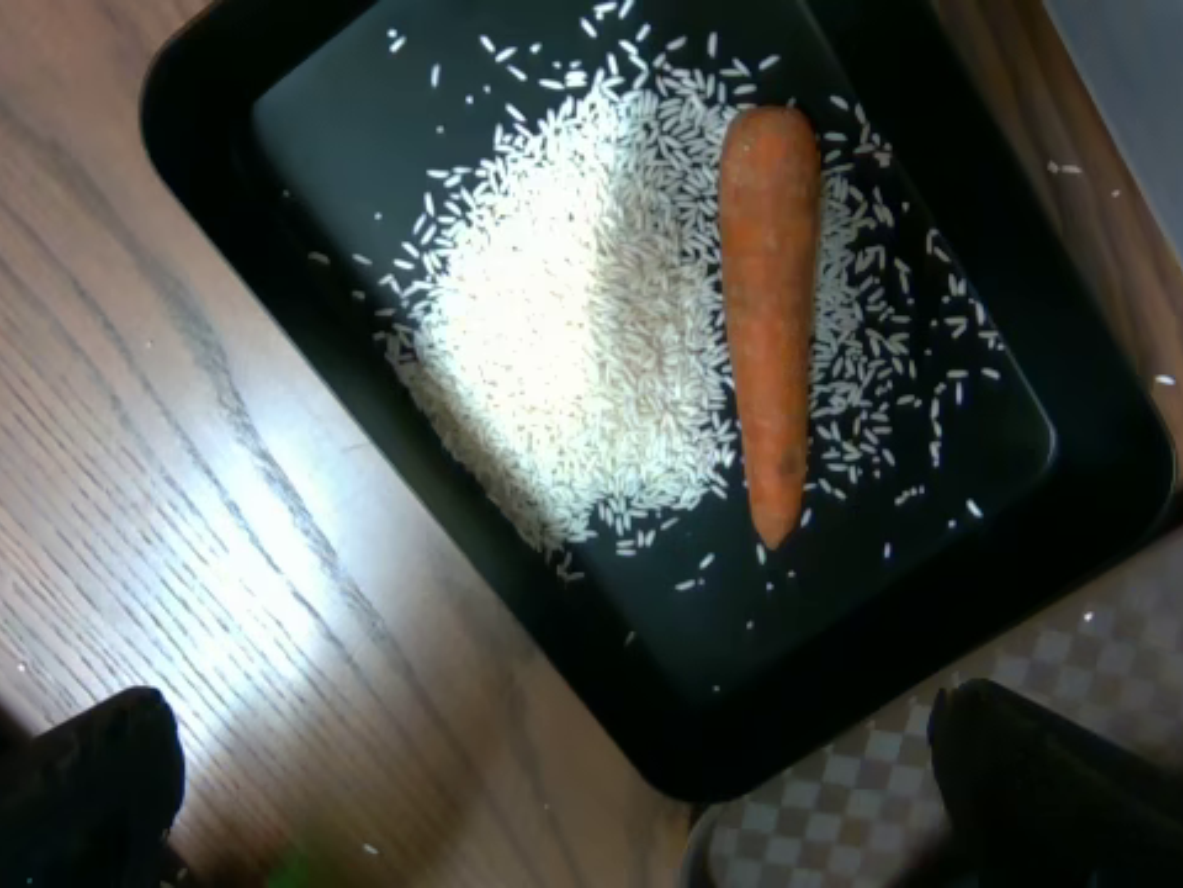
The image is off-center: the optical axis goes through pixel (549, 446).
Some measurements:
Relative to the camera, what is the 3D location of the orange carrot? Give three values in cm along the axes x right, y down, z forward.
[6.0, -7.9, 21.6]
